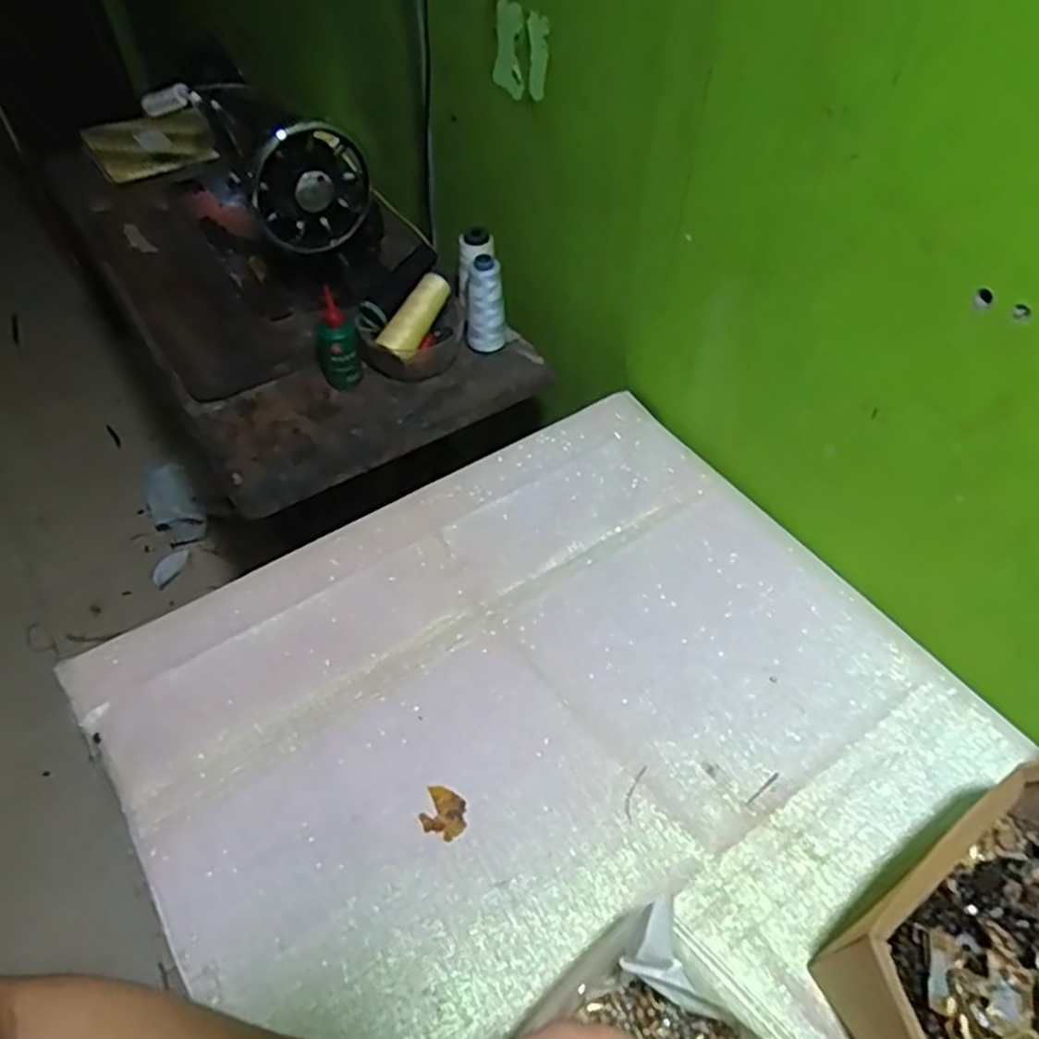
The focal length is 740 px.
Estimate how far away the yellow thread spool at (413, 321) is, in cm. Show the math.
Endpoints: (445, 279), (390, 352)
Real size: about 10.5 cm
Size in pixels = sqrt((445 - 390)^2 + (352 - 279)^2) = 91 px
Depth = focal length * real size / size in pixels = 740 * 10.5 / 91 = 85.4 cm
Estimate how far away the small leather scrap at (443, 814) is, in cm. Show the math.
Endpoints: (444, 786), (444, 841)
Real size: about 4.1 cm
Size in pixels = 841 - 786 = 55 px
Depth = focal length * real size / size in pixels = 740 * 4.1 / 55 = 55.2 cm
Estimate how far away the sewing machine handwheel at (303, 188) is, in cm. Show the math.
Endpoints: (310, 121), (310, 255)
Real size: about 14.7 cm
Size in pixels = 255 - 121 = 134 px
Depth = focal length * real size / size in pixels = 740 * 14.7 / 134 = 81.2 cm
